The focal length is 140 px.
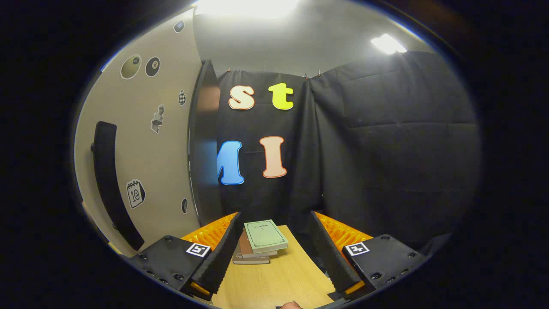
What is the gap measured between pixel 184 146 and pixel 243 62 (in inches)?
43.01

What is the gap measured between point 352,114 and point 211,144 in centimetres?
80.8

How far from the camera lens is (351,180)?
2.386 feet

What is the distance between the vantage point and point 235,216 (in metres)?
0.130

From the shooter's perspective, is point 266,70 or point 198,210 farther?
point 266,70

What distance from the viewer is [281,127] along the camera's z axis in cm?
90.7

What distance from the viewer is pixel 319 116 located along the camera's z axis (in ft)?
2.999

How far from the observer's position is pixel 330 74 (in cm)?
81.3

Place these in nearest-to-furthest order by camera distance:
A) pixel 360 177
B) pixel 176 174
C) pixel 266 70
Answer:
1. pixel 176 174
2. pixel 360 177
3. pixel 266 70

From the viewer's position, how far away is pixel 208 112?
0.454m

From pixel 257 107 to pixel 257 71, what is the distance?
40.5 cm

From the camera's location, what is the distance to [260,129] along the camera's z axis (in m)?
0.868

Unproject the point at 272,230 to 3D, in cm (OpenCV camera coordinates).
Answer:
(-1.5, 39.7, 58.1)

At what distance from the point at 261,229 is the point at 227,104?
863 millimetres

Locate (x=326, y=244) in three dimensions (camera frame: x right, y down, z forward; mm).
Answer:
(40, 77, 82)

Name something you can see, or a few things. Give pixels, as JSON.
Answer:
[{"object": "tabletop", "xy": [274, 283]}, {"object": "door", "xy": [142, 141]}]

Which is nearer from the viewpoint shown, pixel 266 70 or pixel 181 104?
pixel 181 104

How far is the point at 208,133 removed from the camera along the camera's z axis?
0.475m
